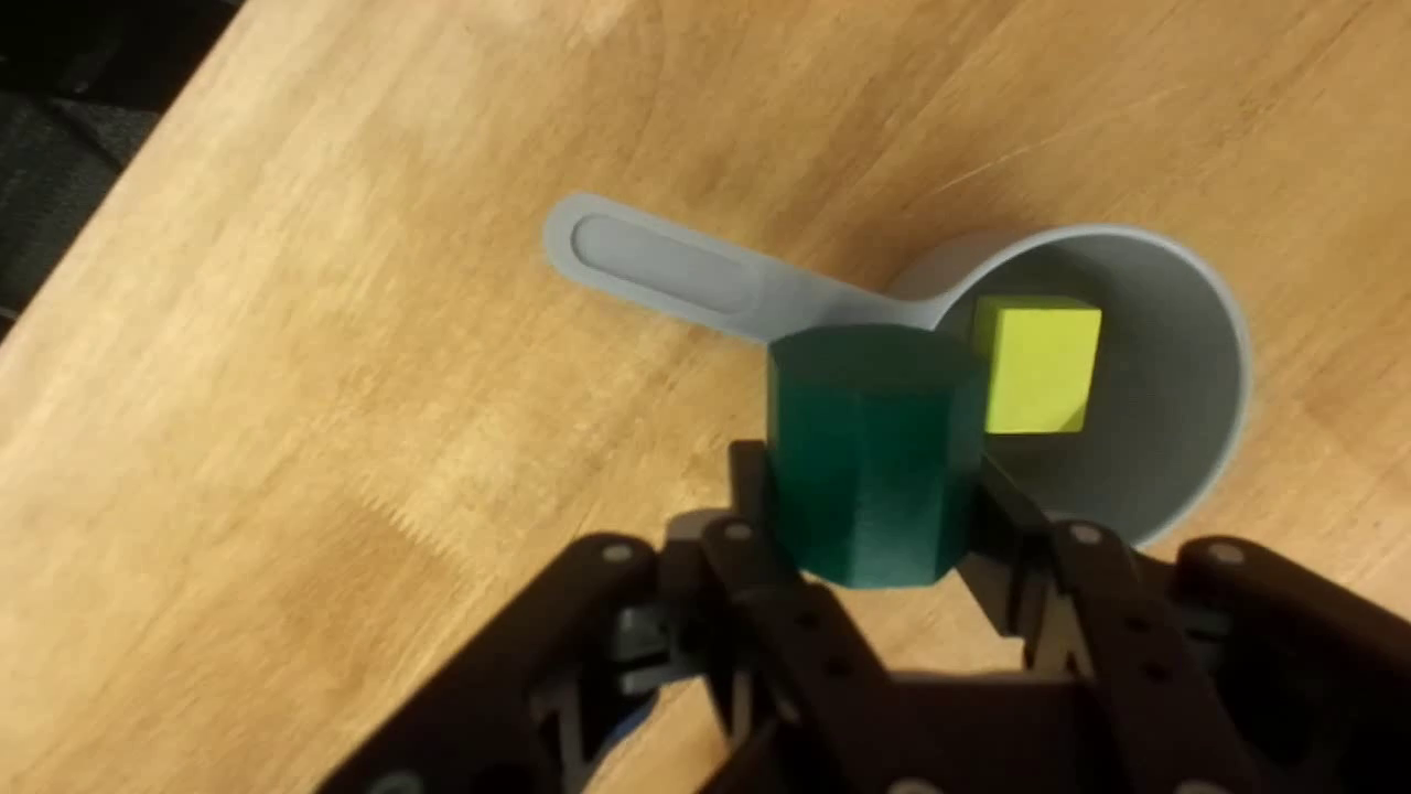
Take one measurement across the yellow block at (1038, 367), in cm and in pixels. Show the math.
Physical span ~ 3.4 cm
Endpoints: (1038, 296), (1038, 433)
Apparent span = 433 - 296 = 137 px
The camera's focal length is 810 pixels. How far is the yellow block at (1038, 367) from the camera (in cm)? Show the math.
Depth = focal length * physical span / apparent span = 810 * 3.4 / 137 = 20.1 cm
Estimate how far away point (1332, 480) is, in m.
0.270
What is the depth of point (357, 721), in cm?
26.3
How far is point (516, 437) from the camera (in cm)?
24.1
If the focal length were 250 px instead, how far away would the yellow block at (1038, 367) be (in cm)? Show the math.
Depth = focal length * physical span / apparent span = 250 * 3.4 / 137 = 6.2 cm
